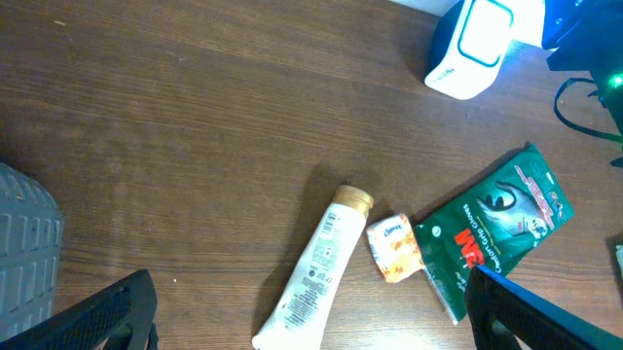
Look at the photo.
1. Which is farther away in this picture, the spot at pixel (129,286) or the spot at pixel (108,95)?
spot at pixel (108,95)
2. Which is farther away in this picture, the spot at pixel (414,309) or the spot at pixel (590,248)?
spot at pixel (590,248)
3. Which is farther away in this picture, the spot at pixel (602,48) or the spot at pixel (466,179)?
spot at pixel (466,179)
4. How far into the scene is the spot at pixel (315,159), counting from the camera? Use mm. No need to be exact.
411
5. Distance, the spot at pixel (315,159) to the spot at pixel (129,286)? Use mm. No need to be exact.
336
